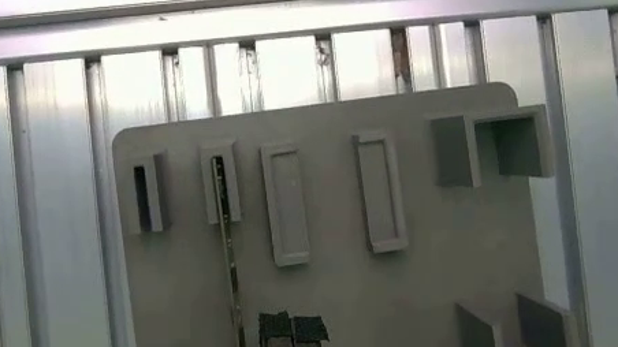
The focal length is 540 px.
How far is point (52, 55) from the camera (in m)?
0.279
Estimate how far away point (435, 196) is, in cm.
27.4
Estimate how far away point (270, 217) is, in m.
0.260
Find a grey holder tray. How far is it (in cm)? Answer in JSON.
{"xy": [382, 209], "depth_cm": 26.3}
